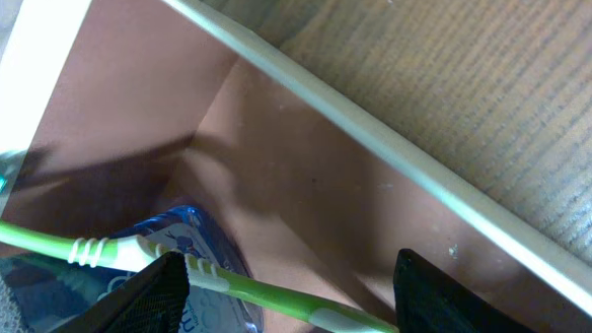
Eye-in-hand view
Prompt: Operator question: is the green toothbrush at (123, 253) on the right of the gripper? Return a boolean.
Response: False

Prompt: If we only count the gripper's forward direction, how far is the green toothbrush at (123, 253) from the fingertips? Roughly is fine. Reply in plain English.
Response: About 7 mm, forward only.

